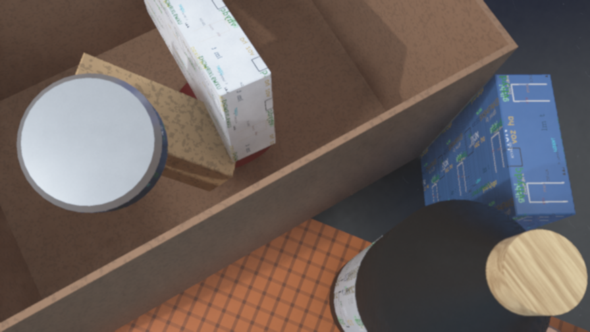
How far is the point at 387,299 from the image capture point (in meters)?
0.252

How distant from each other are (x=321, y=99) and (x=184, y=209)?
0.578ft

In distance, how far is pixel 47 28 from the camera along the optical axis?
18.30 inches

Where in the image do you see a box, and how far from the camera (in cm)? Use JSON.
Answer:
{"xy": [504, 153], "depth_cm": 33.6}

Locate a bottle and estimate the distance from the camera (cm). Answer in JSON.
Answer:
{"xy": [458, 275], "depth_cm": 21.5}

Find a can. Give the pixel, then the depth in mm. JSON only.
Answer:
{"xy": [91, 143], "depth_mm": 311}

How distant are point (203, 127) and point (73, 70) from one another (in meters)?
0.218

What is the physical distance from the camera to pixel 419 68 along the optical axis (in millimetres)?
426

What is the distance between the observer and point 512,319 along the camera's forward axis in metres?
0.205

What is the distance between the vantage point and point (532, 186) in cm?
32.7

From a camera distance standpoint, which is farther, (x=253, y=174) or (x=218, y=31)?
(x=253, y=174)

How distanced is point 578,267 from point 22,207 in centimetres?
47.0

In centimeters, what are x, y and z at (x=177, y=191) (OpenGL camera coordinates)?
(-11.3, -2.4, -50.1)

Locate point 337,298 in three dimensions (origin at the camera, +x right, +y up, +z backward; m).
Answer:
(0.034, -0.107, -0.420)

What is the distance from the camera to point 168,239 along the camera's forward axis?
0.895ft

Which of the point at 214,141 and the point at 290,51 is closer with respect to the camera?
the point at 214,141

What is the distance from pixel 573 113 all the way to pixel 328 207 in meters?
0.281

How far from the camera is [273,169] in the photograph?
511mm

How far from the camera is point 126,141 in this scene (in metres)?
0.313

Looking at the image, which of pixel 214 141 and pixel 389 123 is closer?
pixel 389 123
